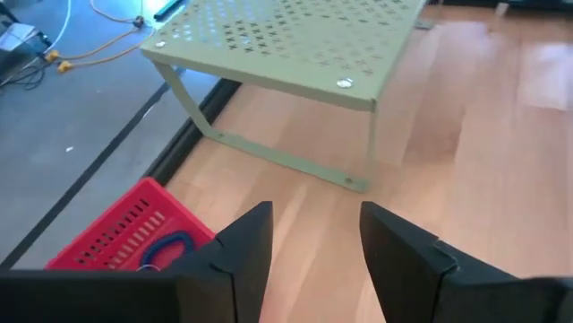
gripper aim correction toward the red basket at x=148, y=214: left: 5.9 inches, then down: 3.5 inches
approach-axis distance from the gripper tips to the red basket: 6.1 inches
